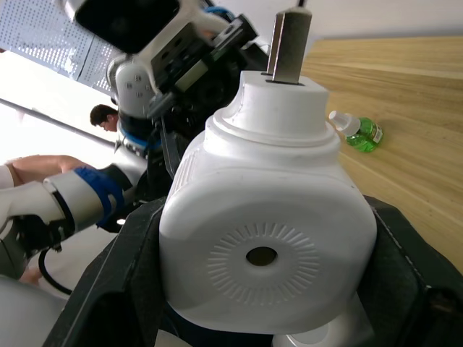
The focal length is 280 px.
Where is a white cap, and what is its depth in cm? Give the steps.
Location: (348, 124)
Edges: (329, 116), (357, 130)
Size in the image = √((357 - 329)² + (130 - 116)²) = 31 px
Physical size ≈ 4.6 cm
Depth = focal length · physical size / size in the image = 280 · 4.6 / 31 = 41.5 cm
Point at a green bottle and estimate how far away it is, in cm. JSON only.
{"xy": [362, 133], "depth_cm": 41.9}
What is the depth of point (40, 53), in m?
1.144
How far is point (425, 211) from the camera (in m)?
0.344
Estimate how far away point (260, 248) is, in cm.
7.5
